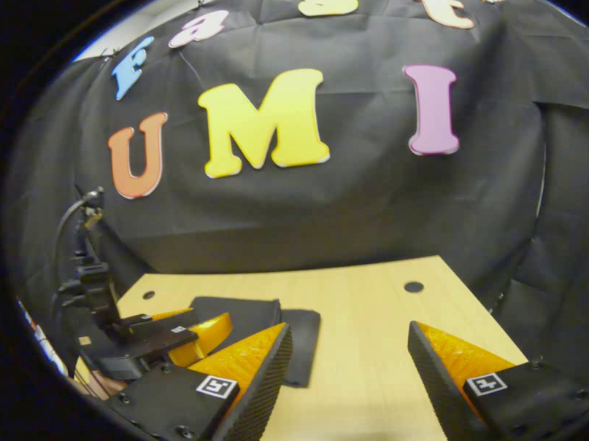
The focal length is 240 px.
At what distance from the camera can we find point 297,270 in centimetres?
69.2

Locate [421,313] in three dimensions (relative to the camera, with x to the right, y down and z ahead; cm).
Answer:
(25.8, 22.4, 40.2)

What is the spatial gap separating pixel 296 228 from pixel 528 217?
29.24 inches

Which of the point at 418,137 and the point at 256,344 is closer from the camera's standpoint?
the point at 256,344

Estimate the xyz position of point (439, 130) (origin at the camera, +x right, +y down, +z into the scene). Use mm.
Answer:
(348, -272, 468)

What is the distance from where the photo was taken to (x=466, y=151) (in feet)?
1.555

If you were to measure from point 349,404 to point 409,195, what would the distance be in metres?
0.554

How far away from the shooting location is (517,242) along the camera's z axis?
48.9cm

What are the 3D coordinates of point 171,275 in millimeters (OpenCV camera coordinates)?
(-479, 219, 779)

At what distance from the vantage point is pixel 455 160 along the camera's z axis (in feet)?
1.609

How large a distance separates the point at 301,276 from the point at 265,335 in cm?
52.5

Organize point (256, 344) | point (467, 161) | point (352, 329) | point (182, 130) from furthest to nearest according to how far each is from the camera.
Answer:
point (182, 130) → point (467, 161) → point (352, 329) → point (256, 344)

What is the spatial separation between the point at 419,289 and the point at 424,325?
16.99 inches

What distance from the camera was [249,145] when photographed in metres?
0.576

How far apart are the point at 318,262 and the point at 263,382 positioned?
59.7 centimetres

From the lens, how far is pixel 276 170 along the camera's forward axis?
58.3 cm

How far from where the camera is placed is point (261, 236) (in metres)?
0.655

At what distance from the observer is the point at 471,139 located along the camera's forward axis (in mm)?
458

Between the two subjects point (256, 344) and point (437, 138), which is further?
point (437, 138)

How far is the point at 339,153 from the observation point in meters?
0.539

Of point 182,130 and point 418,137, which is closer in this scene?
point 418,137

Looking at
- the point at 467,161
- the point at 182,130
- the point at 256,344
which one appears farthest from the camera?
the point at 182,130

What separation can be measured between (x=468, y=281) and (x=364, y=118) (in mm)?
662
